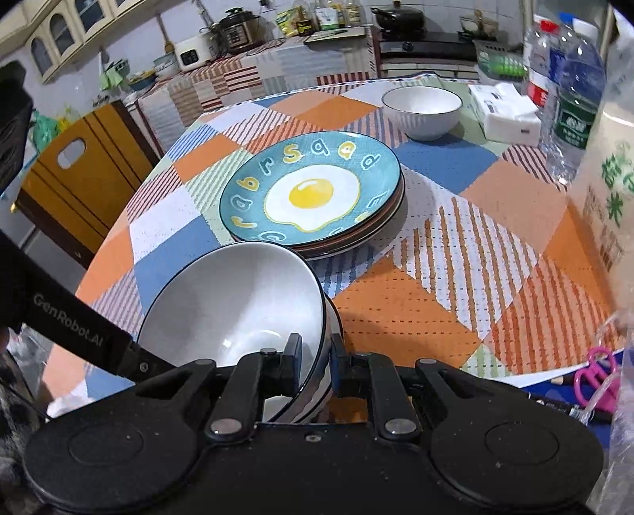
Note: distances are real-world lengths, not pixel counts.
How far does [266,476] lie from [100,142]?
82.7 centimetres

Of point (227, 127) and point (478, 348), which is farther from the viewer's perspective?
point (227, 127)

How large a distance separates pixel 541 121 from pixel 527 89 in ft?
0.286

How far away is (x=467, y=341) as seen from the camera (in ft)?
0.704

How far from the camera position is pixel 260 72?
115.3cm

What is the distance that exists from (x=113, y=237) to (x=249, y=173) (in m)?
0.293

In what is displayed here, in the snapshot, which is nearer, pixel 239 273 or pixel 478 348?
pixel 239 273

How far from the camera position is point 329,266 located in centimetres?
29.2

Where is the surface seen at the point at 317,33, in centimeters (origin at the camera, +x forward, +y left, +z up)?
(113.0, -1.6, 121.3)

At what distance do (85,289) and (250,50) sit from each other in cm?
147.0

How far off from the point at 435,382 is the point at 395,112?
37.6cm

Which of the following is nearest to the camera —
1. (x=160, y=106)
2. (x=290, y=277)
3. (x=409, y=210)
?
(x=290, y=277)

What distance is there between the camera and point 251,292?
0.185 metres

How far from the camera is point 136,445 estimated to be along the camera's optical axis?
44 millimetres

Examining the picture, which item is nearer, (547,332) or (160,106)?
(547,332)

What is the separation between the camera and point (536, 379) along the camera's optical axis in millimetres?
175

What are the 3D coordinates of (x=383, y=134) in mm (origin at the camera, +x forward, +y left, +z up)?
(418, -108, 217)

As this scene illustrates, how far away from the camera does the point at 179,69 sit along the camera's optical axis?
4.442 ft

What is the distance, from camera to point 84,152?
1.722 ft

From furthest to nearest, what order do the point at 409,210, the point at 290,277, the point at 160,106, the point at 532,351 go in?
the point at 160,106 > the point at 409,210 > the point at 532,351 > the point at 290,277

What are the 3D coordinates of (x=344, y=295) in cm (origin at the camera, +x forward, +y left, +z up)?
(26.9, -2.8, -1.9)

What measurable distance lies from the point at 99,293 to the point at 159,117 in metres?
1.489

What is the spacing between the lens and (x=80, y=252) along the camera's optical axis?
0.526 metres
